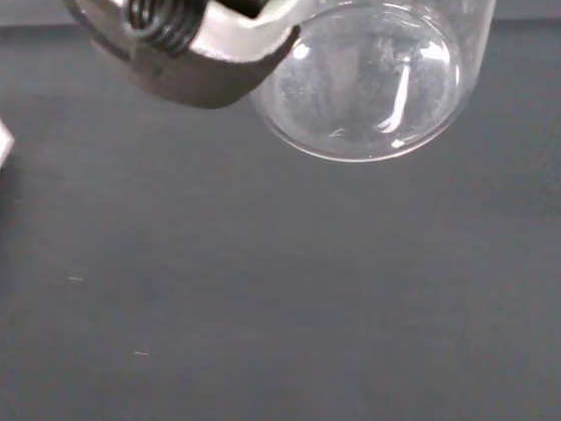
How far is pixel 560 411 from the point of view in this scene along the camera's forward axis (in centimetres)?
21.5

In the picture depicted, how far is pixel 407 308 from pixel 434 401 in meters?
0.037

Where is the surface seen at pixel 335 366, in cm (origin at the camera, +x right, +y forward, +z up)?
(2.1, 23.3, -5.9)

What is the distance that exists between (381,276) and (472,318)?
0.126 feet

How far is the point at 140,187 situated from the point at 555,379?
0.642ft

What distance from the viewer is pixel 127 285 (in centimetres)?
26.4

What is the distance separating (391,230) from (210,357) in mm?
94

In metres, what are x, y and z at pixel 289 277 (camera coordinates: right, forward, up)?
(0.004, 0.258, -0.028)

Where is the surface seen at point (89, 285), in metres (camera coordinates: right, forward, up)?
(-0.082, 0.266, -0.033)

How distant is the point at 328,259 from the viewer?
0.857 ft

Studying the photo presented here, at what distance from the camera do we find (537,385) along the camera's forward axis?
22.1cm

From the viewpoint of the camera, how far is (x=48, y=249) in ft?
0.917

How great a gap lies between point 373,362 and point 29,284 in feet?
0.494

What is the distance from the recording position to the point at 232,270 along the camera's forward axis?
26.3 centimetres

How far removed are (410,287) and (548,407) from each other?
6.4cm

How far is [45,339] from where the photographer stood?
253 millimetres

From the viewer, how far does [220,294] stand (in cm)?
25.6

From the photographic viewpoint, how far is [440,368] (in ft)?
0.749
